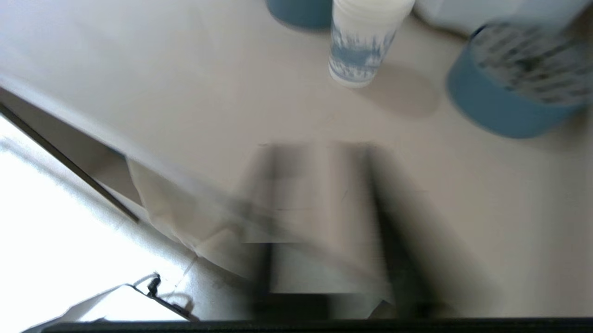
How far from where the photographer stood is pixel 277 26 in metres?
0.397

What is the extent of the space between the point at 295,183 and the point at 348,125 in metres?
0.089

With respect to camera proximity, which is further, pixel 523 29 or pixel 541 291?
pixel 523 29

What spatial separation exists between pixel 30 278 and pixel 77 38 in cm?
111.9

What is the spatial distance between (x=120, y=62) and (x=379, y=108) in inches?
11.87

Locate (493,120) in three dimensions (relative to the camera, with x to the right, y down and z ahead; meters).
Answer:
(0.200, -0.047, 0.310)

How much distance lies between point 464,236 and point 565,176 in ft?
0.430

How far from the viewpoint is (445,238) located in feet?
0.844

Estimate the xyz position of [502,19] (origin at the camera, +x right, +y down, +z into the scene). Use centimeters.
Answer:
(22.7, -16.5, 33.6)

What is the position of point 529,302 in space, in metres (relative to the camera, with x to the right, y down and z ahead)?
(0.179, 0.106, 0.233)

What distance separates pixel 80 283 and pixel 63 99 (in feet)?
3.350

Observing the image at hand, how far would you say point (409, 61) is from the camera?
1.222 feet

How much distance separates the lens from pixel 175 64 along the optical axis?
1.157ft

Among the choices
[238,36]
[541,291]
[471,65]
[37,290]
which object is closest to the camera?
[541,291]

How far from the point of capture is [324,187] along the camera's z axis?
27.8 cm

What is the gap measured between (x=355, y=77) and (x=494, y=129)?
156mm

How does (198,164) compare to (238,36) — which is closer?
(198,164)

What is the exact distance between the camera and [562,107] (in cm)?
28.3

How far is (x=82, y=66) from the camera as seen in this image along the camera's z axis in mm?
343

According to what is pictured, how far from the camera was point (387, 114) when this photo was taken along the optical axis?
32.7 centimetres

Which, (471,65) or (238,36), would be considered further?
(238,36)

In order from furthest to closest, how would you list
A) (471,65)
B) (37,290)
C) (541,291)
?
(37,290) > (471,65) > (541,291)

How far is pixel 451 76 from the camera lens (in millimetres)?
337
